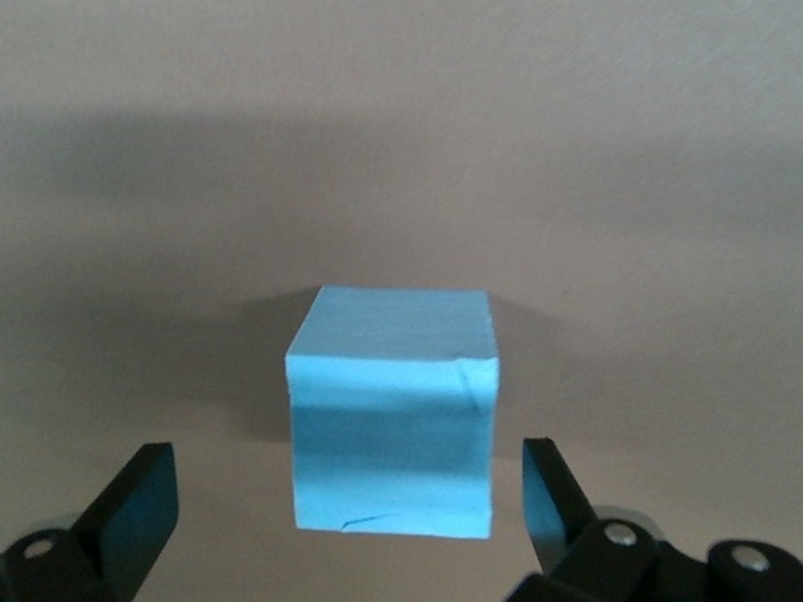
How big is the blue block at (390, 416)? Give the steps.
Real size ≈ 7.9 cm
Edge pixels: (388, 532), (394, 290)
Apparent size = sqrt((394 - 388)^2 + (532 - 290)^2) = 242 px
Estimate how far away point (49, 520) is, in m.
0.260
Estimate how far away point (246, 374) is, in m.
0.232
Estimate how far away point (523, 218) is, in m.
0.212
